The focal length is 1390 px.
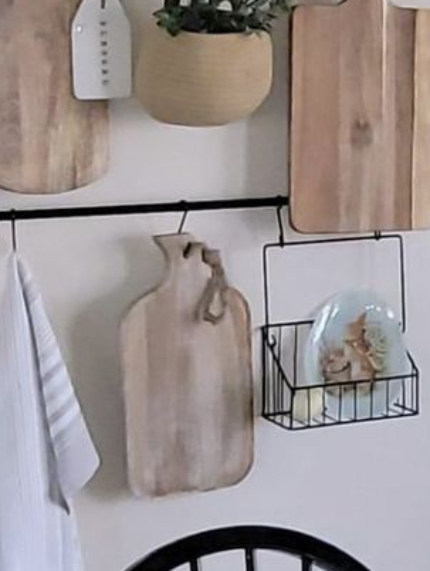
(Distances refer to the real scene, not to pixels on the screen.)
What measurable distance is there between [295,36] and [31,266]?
0.50 meters

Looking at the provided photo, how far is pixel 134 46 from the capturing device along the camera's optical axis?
6.38 ft

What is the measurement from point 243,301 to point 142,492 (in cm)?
31

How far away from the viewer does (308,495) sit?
2.21m

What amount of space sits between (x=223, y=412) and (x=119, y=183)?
0.37m

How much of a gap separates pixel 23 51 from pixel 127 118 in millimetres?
190

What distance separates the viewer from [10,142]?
1.88 metres

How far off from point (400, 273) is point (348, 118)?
0.94 feet

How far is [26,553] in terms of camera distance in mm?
1940

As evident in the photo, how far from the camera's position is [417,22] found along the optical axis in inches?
80.6

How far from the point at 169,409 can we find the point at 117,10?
57 centimetres

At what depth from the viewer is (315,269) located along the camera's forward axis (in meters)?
2.14

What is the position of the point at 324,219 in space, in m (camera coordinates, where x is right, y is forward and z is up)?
(0.16, 2.06, 0.10)

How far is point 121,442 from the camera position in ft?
6.84

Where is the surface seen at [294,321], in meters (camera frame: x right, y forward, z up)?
(0.12, 2.14, -0.06)

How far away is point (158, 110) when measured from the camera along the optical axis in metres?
1.88

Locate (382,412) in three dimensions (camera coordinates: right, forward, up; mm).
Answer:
(263, 2195, -199)

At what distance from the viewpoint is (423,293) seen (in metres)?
2.21
